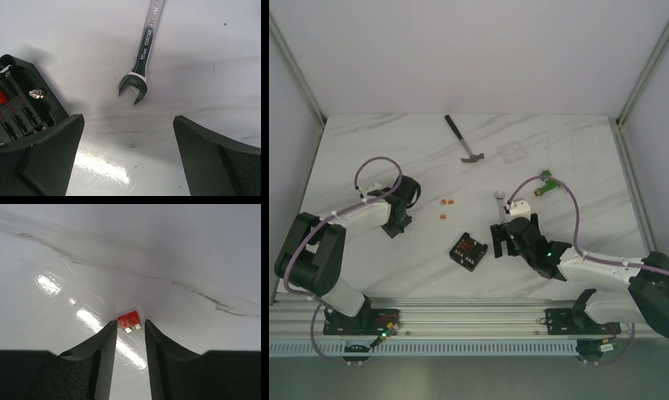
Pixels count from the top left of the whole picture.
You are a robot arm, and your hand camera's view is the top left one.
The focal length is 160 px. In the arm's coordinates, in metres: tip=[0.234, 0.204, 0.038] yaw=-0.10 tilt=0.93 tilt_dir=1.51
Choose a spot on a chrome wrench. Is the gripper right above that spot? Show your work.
Chrome wrench: pixel (145, 45)
Spot straight below the gripper: (127, 117)
Offset right in the image ~ 0.019 m
Offset up in the image ~ 0.078 m
Image right, in the arm's axes = (cos(yaw), sin(yaw)) = (cos(-0.10), sin(-0.10)) = (0.995, -0.100)
Image up, in the arm's axes = (-sin(yaw), cos(yaw)) = (0.100, 0.995)
Move = offset right * image right + offset up * image up = 0.019 * (0.995, -0.100) + 0.078 * (0.100, 0.995) = (0.027, 0.076) m
New position = tip + move = (0.234, 0.204) + (0.027, 0.076) = (0.261, 0.280) m
Distance to move = sqrt(0.027**2 + 0.076**2) = 0.081 m
Lined up (within 0.02 m)? 0.081 >= 0.02, so no
